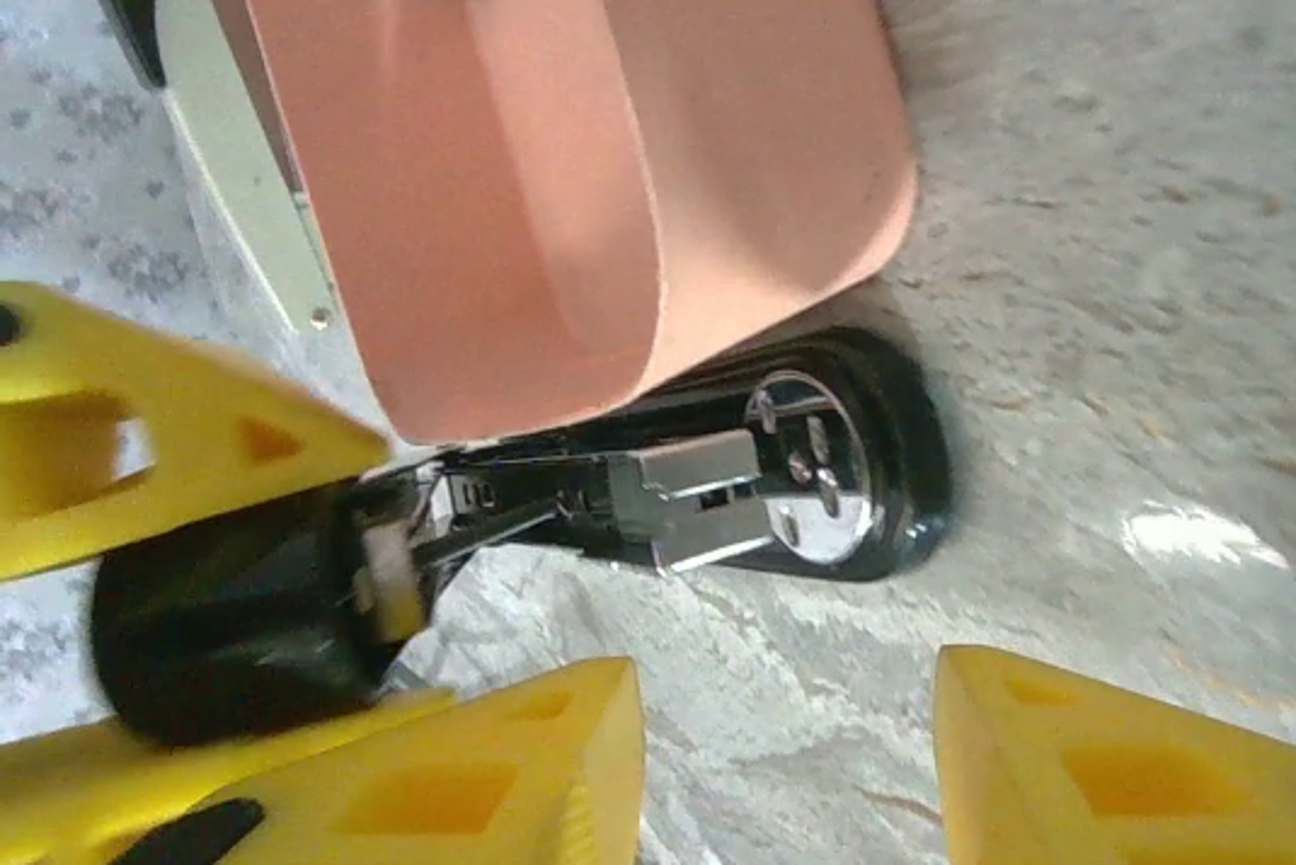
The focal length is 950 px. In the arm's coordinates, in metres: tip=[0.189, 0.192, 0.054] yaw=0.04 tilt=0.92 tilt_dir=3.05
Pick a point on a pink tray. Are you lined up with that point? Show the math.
Pink tray: at (589, 168)
Spot straight below the gripper: (1063, 548)
Error right in the picture ≈ -0.109 m
Error up in the picture ≈ 0.036 m
Picture right, in the arm's axes = (cos(yaw), sin(yaw)) = (cos(0.04), sin(0.04)) = (0.999, 0.040)
Picture up, in the arm's axes = (-sin(yaw), cos(yaw)) = (-0.040, 0.999)
Move = error right · picture right + error up · picture up = -0.109 · (0.999, 0.040) + 0.036 · (-0.040, 0.999) = (-0.110, 0.032) m
Target = tip + move = (0.189, 0.192) + (-0.110, 0.032) = (0.079, 0.224) m
Distance to move = √((-0.110)² + 0.032²) = 0.115 m
Lined up (within 0.02 m)? 0.115 ≥ 0.02, so no
